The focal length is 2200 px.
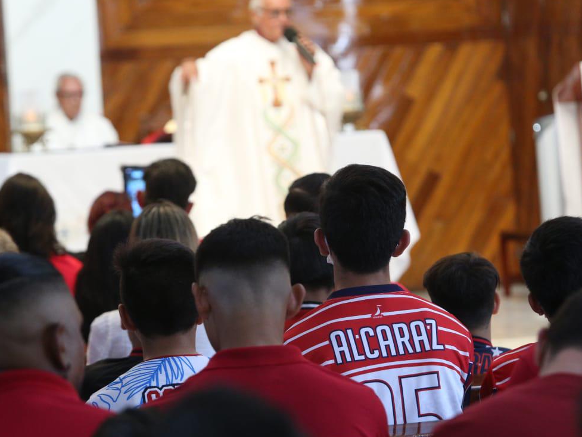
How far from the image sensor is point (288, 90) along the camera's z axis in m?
14.4

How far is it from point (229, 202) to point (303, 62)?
110 centimetres

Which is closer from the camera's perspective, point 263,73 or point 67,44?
point 263,73

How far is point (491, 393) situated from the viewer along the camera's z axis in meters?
4.97

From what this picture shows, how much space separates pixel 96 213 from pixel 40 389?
248 inches

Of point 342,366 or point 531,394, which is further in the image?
point 342,366

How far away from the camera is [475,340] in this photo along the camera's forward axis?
20.2 feet

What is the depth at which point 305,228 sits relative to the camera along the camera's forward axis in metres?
6.17

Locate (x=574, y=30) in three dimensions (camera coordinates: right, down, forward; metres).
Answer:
(2.25, -1.49, 17.40)

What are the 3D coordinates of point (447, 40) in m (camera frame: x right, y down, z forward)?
(1.31, -1.50, 18.45)

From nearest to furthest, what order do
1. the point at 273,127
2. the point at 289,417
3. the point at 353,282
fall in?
the point at 289,417, the point at 353,282, the point at 273,127

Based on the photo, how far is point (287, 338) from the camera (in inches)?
193

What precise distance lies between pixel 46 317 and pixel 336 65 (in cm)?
1472

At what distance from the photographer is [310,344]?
479 cm

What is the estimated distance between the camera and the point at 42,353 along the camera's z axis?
11.0ft

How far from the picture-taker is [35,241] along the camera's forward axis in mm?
8251

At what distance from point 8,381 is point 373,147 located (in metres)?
11.6

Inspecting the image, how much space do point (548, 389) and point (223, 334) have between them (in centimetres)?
119

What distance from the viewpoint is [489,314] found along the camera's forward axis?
20.2ft

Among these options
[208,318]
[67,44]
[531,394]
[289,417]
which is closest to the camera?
[289,417]

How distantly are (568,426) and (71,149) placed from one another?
478 inches

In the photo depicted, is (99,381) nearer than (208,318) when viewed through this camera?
No

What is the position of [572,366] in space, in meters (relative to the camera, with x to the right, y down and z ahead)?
(0.37, 0.19, 2.86)
